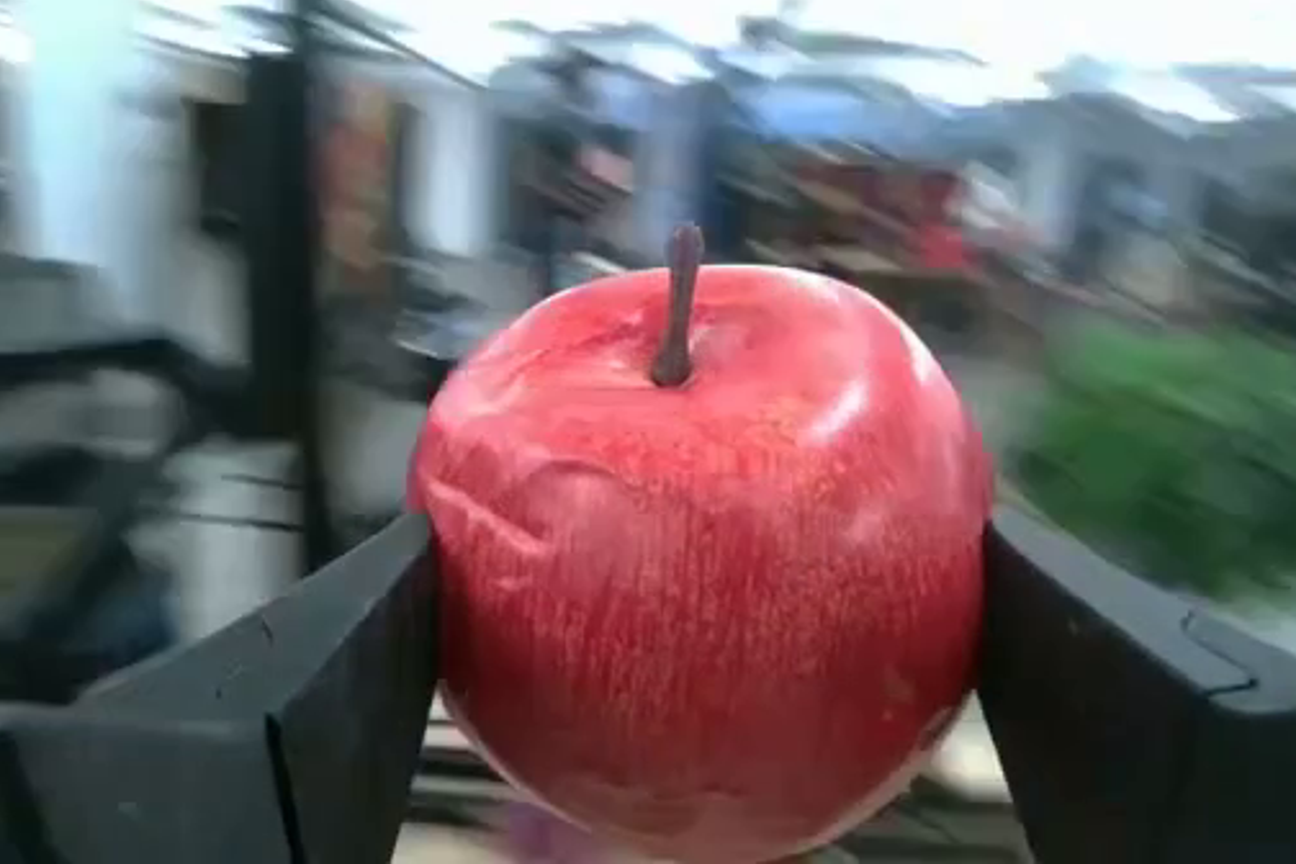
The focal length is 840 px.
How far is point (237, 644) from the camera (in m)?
0.069
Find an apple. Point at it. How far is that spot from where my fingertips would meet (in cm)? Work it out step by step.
Where the fingertips would meet: at (678, 548), depth ≈ 10.9 cm
Apple: at (700, 556), depth ≈ 8.5 cm
Forward = object depth - fingertip depth = 8.5 - 10.9 = -2.4 cm
Right of the fingertips ≈ 0.0 cm
Down from the fingertips ≈ -0.3 cm
Total distance = √(forward² + right² + down²) = √((-2.4)² + 0.0² + (-0.3)²) = 2.4 cm
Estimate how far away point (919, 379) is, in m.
0.097
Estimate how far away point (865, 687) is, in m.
0.087
